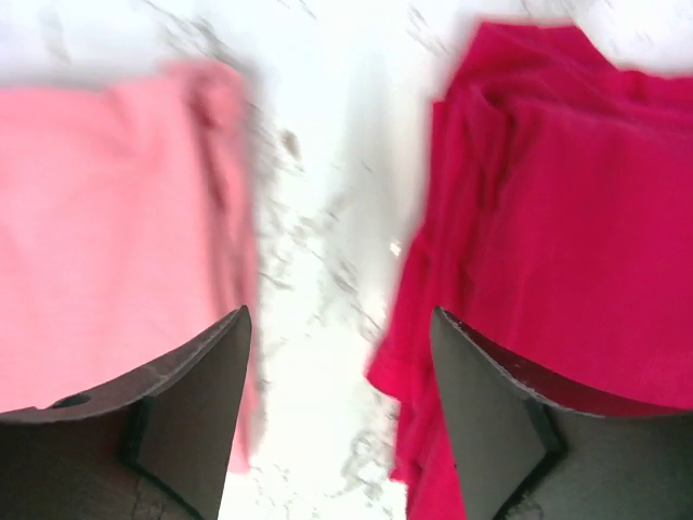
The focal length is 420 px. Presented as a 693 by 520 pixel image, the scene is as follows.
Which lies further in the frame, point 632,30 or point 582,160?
point 632,30

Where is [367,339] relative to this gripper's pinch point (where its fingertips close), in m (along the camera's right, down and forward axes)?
(0.015, 0.024, 0.090)

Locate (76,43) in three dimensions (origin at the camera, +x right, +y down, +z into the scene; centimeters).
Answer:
(-13.4, -10.8, 20.8)

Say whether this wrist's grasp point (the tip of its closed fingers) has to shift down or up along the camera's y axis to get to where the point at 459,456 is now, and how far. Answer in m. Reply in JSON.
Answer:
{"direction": "down", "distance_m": 0.033}

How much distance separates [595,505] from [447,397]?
7.0 centimetres

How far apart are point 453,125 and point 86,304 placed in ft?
0.641

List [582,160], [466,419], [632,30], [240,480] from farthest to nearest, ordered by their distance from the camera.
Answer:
1. [240,480]
2. [632,30]
3. [582,160]
4. [466,419]

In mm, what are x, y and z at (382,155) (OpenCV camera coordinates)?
(20, -55, 222)

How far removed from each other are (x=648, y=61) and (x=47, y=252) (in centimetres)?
31.6

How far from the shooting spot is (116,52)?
0.688 feet

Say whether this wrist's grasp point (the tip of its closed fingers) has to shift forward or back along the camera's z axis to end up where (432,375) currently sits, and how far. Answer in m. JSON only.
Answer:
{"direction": "forward", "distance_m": 0.063}

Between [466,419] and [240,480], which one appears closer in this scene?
[466,419]

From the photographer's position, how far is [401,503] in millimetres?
258

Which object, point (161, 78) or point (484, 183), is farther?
point (161, 78)

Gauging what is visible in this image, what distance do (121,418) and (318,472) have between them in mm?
215

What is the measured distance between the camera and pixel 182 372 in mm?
91

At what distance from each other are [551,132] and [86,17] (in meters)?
0.223

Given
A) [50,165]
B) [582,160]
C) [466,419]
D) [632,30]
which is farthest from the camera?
[632,30]

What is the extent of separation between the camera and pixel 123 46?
20.9 centimetres

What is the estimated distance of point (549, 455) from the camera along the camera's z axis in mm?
64

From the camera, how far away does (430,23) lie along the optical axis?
0.211 meters

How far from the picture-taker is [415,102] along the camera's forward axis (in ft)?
0.713

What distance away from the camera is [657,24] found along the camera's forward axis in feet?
0.702

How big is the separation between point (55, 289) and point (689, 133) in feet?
0.979

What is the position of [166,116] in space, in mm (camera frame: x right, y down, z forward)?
(-81, -66, 192)

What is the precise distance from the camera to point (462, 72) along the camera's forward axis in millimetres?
200

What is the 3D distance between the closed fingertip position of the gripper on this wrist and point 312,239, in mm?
87
